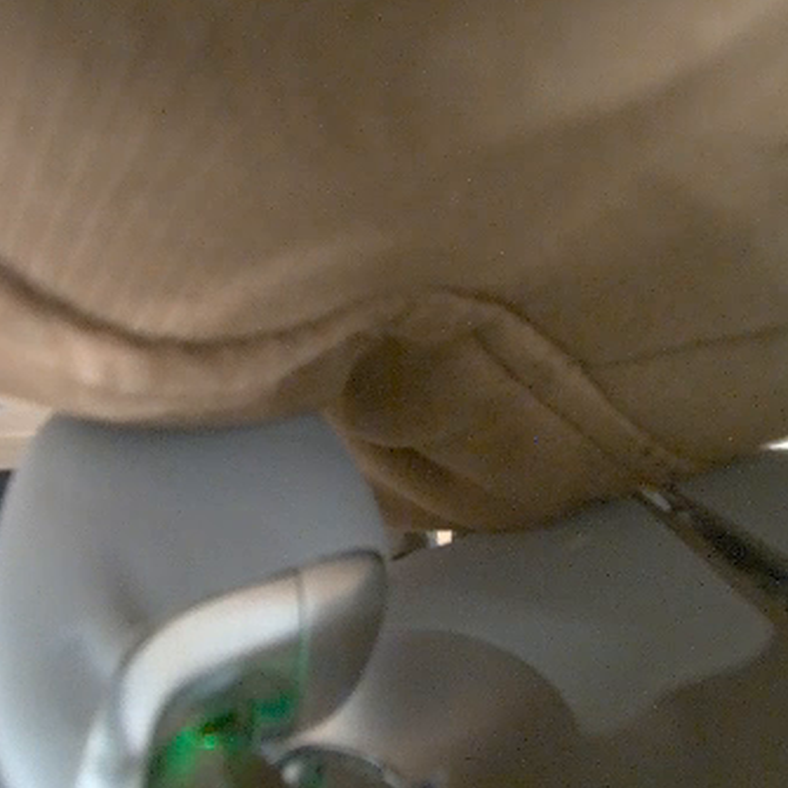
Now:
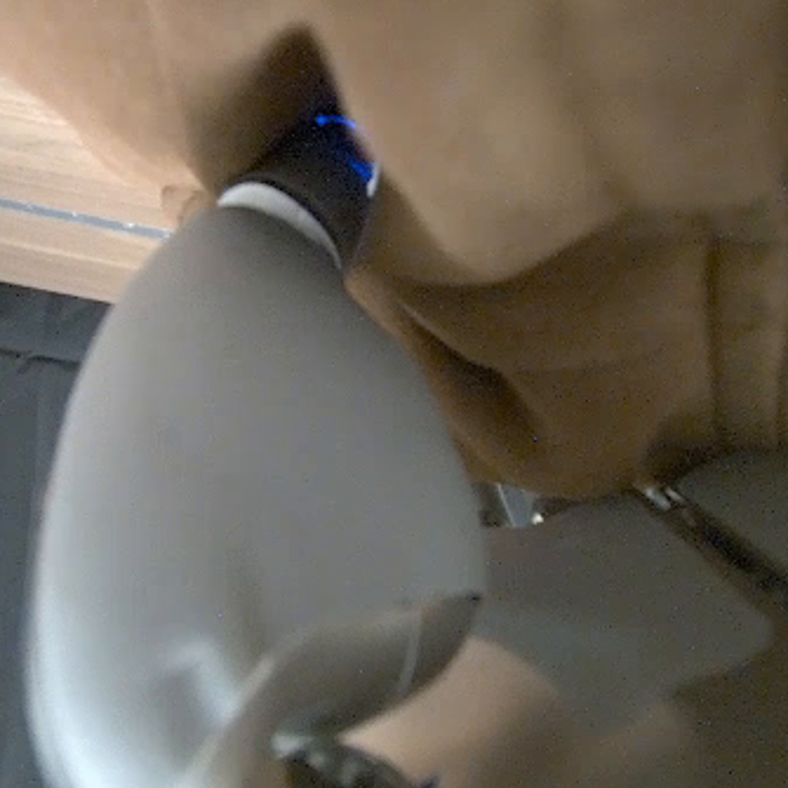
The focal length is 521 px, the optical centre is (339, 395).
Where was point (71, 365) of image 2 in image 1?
hidden
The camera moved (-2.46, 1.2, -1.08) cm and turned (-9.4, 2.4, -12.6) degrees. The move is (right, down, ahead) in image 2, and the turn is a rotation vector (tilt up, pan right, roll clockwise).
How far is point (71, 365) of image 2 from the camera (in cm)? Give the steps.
Match in image 1: hidden, so can't triangulate
Estimated depth ≈ 68.6 cm
